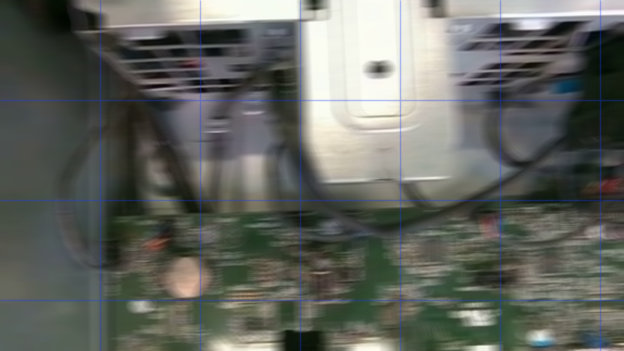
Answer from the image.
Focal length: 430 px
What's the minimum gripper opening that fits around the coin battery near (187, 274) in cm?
around 2.0 cm
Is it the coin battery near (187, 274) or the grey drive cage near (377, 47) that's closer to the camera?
the grey drive cage
